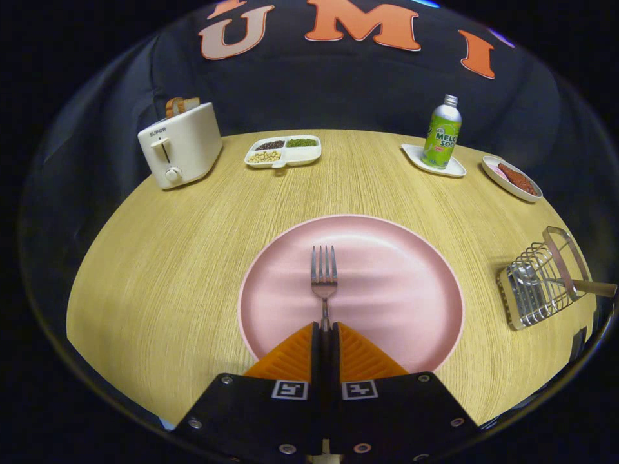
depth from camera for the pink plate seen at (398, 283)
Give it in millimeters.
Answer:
188 millimeters
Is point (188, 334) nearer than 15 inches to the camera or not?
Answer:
yes
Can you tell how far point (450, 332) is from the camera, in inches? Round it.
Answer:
5 inches
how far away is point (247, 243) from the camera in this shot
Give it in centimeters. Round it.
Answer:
25 centimeters
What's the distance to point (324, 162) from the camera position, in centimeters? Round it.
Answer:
39 centimeters
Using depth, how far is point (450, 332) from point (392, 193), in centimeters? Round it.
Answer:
25 centimeters
